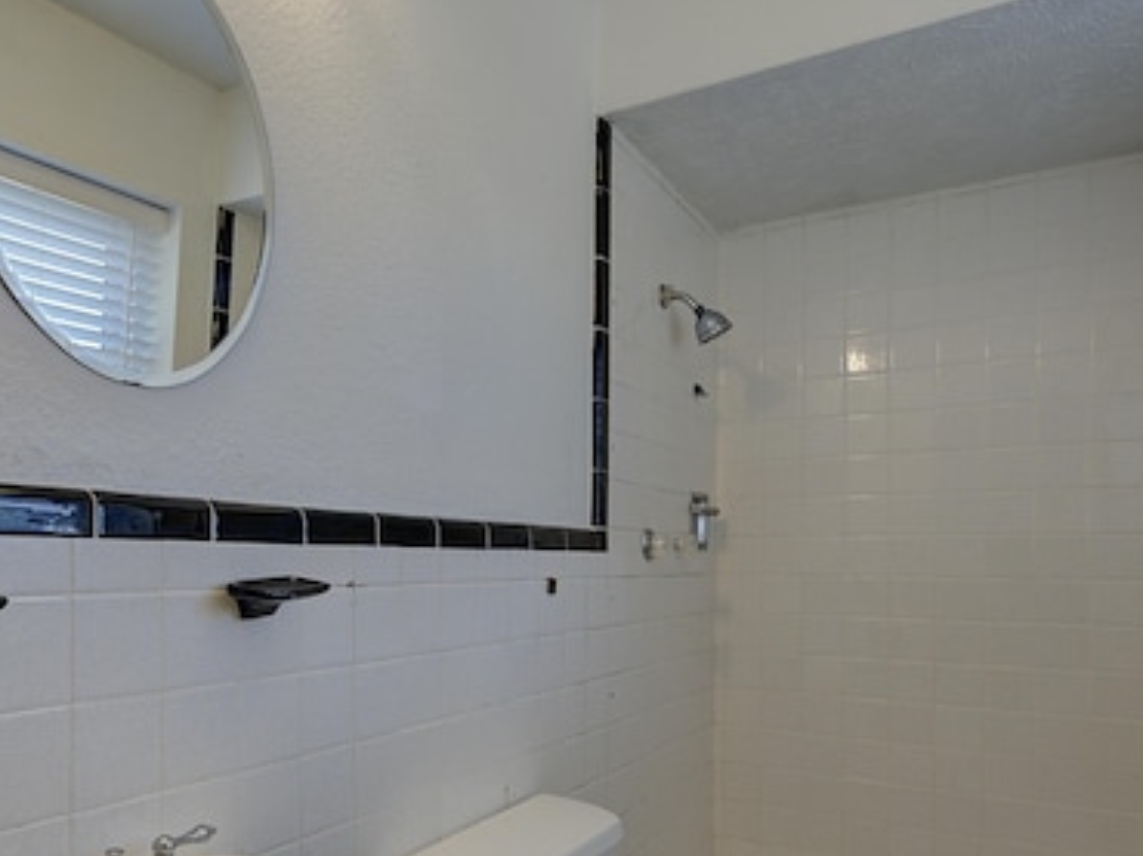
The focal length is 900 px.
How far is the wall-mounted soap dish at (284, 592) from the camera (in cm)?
113.0
